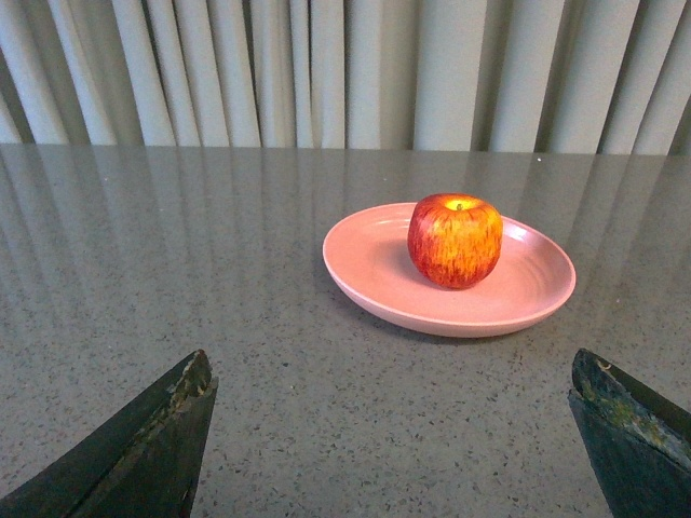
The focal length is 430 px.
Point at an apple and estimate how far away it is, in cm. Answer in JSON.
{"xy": [454, 240], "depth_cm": 30.3}
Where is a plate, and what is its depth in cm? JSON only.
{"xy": [374, 260], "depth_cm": 37.4}
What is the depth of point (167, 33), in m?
0.623
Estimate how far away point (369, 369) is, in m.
0.265
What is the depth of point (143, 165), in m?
0.620
